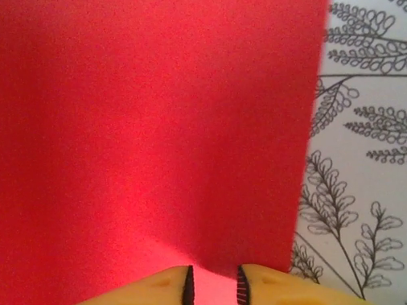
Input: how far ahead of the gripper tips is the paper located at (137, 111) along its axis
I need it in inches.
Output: about 0.9 in
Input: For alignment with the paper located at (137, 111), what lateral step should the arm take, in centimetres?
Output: left by 2.3 cm
